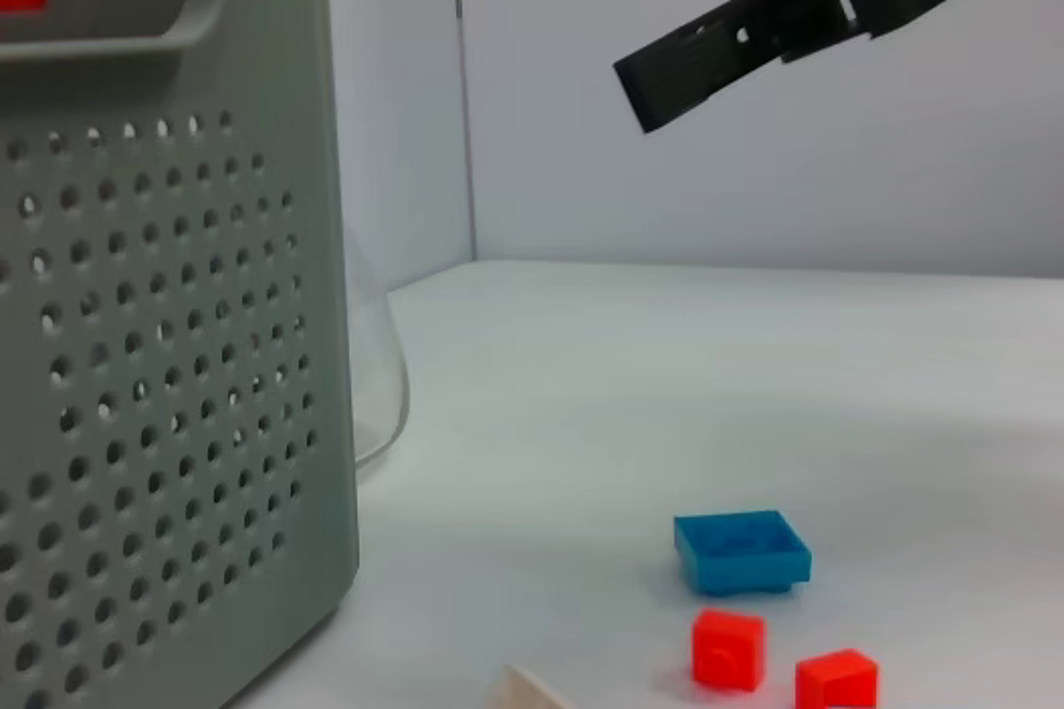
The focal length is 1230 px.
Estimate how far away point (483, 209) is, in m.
0.877
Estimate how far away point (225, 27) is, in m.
0.267
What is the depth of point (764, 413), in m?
0.504
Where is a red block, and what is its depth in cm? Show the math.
Pixel: (840, 679)
Edges: (796, 694), (877, 694)
Apparent size = 877 - 796 = 81 px
Real size ~ 1.7 cm
Distance from the camera = focal length * real size / apparent size = 1230 * 1.7 / 81 = 25.8 cm
